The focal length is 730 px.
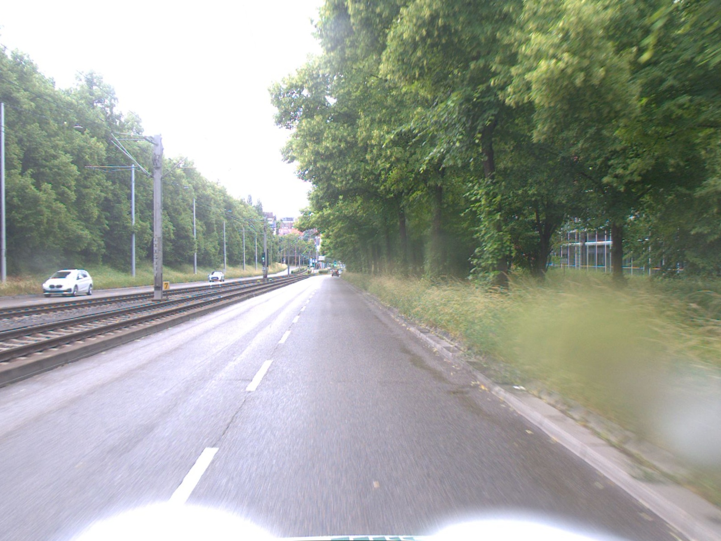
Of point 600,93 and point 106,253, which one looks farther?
point 106,253

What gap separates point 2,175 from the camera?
4515cm

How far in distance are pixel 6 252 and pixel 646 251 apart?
121 feet

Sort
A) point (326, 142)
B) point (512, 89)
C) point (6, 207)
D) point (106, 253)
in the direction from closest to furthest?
point (512, 89) < point (326, 142) < point (6, 207) < point (106, 253)

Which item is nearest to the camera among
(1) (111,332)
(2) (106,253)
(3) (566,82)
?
(3) (566,82)

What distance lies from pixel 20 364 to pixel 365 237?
42.2m

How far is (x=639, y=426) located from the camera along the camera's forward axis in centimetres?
598

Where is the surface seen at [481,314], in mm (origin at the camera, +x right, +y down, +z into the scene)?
(2101, 737, 12677)

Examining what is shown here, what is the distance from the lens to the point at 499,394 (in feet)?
29.9

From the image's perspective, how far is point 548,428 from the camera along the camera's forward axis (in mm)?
7220

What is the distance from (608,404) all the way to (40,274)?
51.0 meters

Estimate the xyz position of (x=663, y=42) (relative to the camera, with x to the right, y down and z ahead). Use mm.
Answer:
(2163, -1554, 5224)

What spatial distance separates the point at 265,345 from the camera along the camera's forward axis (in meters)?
14.5

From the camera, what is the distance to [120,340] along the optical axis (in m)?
14.2

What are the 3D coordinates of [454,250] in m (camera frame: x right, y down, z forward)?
(7.10, -1.44, 55.41)

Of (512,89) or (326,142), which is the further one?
(326,142)

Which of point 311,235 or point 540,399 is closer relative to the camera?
point 540,399

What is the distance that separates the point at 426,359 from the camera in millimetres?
12645

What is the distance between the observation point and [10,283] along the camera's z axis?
41951mm

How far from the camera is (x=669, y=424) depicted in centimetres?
569

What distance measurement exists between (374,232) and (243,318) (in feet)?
102

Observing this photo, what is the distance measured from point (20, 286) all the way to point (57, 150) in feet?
46.1

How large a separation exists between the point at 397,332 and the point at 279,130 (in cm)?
1067
